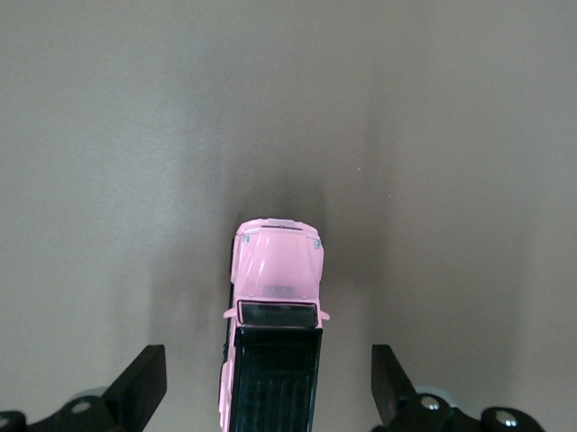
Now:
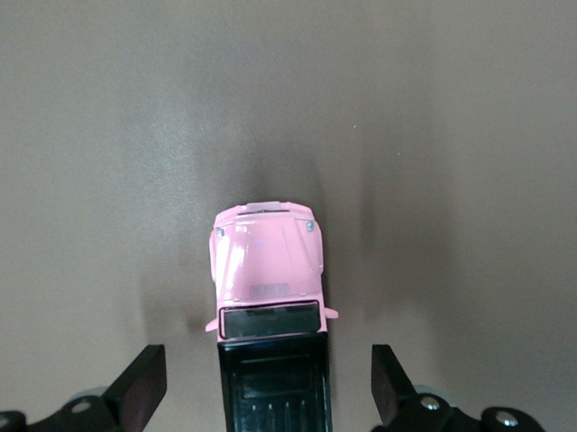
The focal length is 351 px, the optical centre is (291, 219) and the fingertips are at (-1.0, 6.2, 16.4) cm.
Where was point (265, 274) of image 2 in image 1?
[277, 278]
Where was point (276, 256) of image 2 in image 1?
[288, 264]
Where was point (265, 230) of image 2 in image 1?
[282, 243]
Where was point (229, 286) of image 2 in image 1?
[247, 283]
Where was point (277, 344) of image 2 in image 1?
[283, 333]
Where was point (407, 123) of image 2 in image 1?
[398, 173]
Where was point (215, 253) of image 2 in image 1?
[238, 255]
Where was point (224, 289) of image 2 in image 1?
[243, 285]
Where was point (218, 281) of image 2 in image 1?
[239, 277]
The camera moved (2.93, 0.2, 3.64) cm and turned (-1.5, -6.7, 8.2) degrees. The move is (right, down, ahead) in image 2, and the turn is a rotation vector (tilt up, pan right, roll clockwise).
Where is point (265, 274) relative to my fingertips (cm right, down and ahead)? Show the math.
In image 1: (277, 278)
Lens distortion: small
With the camera's turn undone = (277, 278) rotated by (1.5, 6.7, -8.2) degrees = (326, 267)
Parallax in x = 326 - 265 = 61 px
Pixels from centre = 326 - 291 = 35 px
Depth = (focal length * move right - pixels from centre * move ahead) / parallax = (351 * 2.93 - 35 * 3.64) / 61 = (1028.43 - 127.4) / 61 = 901.03 / 61 = 14.8 cm
Right of the camera = (x - centre x) * depth / focal length = (265 - 291) * 14.8 / 351 = -1.1 cm
Down from the camera = (y - centre y) * depth / focal length = (274 - 219) * 14.8 / 351 = 2.3 cm
From the fingertips = (right, down, depth) - fingertips = (-1.1, 2.3, 14.8) - (-1.0, 6.2, 16.4) = (-0.1, -3.9, -1.6) cm
Between the fingers? no
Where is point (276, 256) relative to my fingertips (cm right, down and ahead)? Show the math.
In image 1: (288, 264)
Lens distortion: small
With the camera's turn undone = (288, 264) rotated by (1.5, 6.7, -8.2) degrees = (335, 252)
Parallax in x = 335 - 276 = 59 px
Pixels from centre = 335 - 291 = 44 px
Depth = (focal length * move right - pixels from centre * move ahead) / parallax = (351 * 2.93 - 44 * 3.64) / 59 = (1028.43 - 160.16) / 59 = 868.27 / 59 = 14.7 cm
Right of the camera = (x - centre x) * depth / focal length = (276 - 291) * 14.7 / 351 = -0.6 cm
Down from the camera = (y - centre y) * depth / focal length = (256 - 219) * 14.7 / 351 = 1.5 cm
From the fingertips = (right, down, depth) - fingertips = (-0.6, 1.5, 14.7) - (-1.0, 6.2, 16.4) = (0.4, -4.7, -1.7) cm
Between the fingers? no
